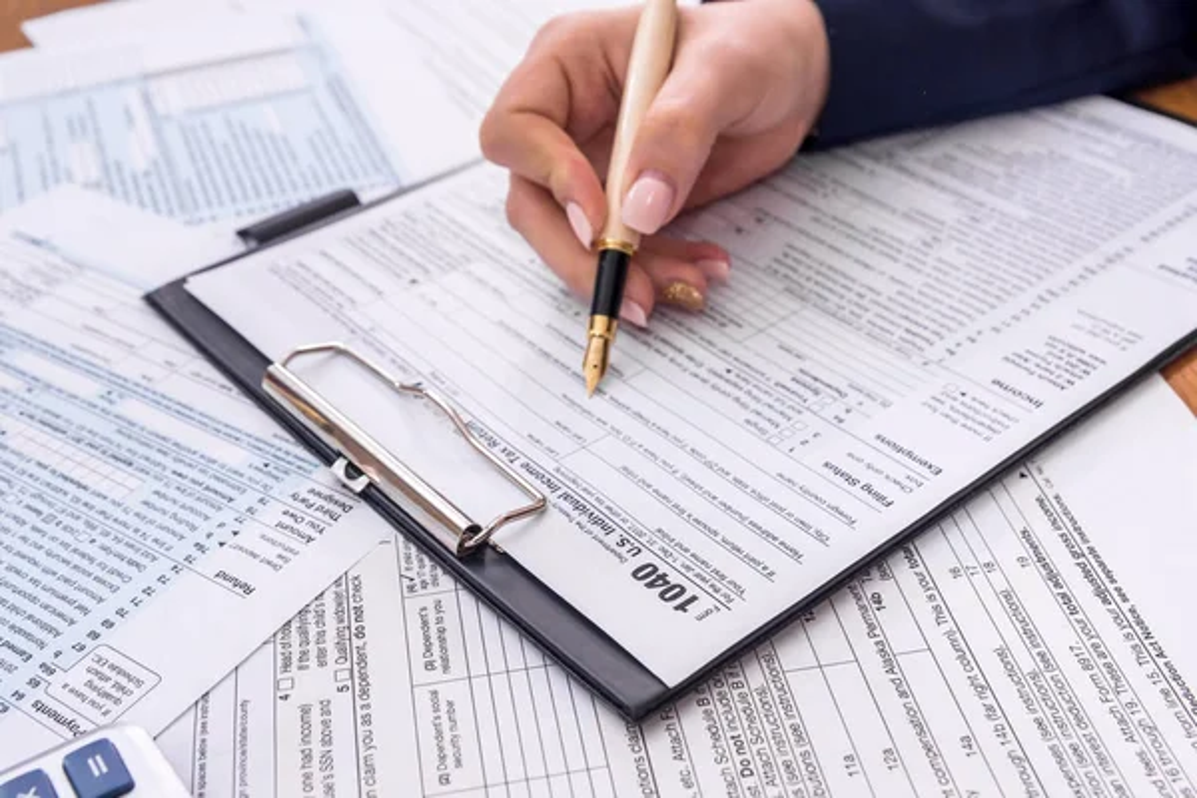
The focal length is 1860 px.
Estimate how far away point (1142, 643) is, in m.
0.577
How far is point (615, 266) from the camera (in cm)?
69.4
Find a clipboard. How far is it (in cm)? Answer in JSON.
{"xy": [405, 485], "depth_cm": 61.9}
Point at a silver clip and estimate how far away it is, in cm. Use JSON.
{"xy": [384, 461], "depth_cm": 62.7}
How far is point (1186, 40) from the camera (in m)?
0.850
